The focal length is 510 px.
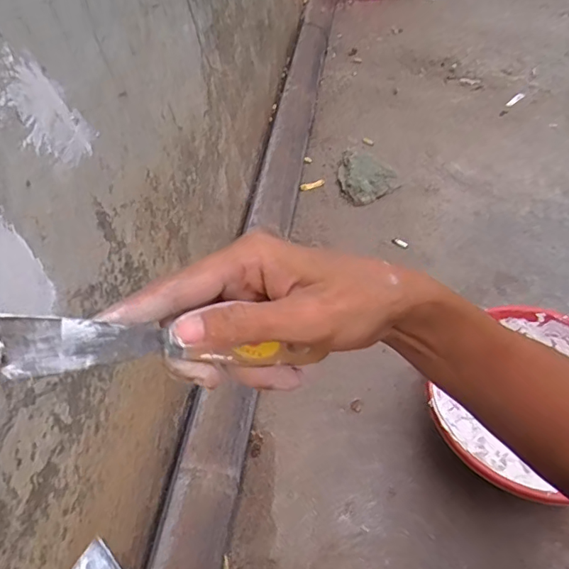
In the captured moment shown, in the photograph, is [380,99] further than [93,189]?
Yes

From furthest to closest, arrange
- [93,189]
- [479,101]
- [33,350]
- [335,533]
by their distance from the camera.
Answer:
1. [479,101]
2. [335,533]
3. [93,189]
4. [33,350]

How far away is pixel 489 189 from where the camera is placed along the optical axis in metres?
1.016

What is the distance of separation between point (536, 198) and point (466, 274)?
0.243 metres

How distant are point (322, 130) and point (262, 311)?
1056mm

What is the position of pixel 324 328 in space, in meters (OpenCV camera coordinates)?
(0.017, 0.019, 0.219)

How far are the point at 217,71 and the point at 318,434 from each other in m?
0.554

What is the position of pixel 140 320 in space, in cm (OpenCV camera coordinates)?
(-6.3, 1.6, 22.2)

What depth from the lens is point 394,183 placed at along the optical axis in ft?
3.360

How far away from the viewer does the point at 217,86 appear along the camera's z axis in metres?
0.758

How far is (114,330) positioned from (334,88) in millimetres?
1221

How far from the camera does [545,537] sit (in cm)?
61.3

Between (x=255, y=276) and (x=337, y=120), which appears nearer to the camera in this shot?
(x=255, y=276)

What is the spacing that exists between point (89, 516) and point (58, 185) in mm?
300

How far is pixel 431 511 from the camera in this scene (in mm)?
651

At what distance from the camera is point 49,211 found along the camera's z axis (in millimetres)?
386

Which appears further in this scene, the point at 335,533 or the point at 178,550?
the point at 335,533

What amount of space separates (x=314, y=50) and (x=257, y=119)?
0.443m

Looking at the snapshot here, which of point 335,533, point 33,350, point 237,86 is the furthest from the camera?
point 237,86

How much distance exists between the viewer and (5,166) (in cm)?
33.8

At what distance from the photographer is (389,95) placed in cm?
127.0

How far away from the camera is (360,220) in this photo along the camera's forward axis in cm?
98.1

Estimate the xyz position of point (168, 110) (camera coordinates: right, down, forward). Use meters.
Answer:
(-0.135, -0.203, 0.588)
